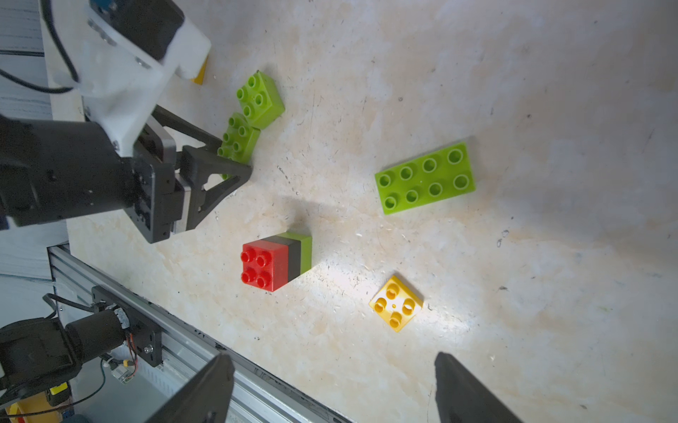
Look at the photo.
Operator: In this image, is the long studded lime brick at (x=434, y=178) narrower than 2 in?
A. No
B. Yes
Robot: B
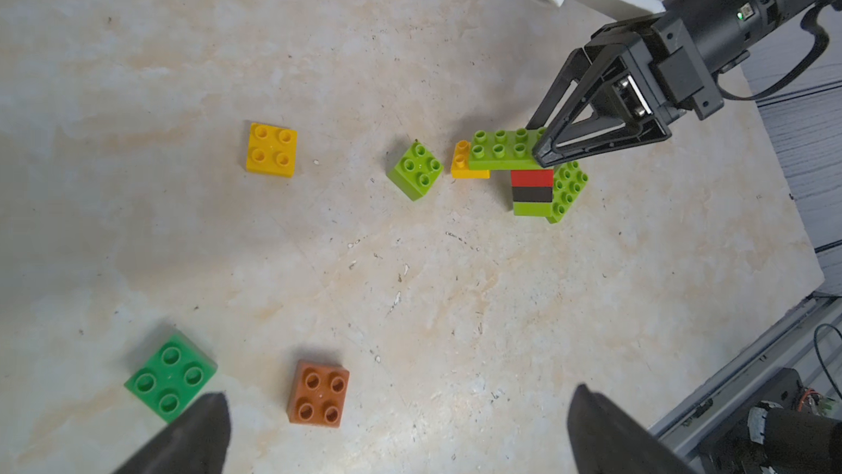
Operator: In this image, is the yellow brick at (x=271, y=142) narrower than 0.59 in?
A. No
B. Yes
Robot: A
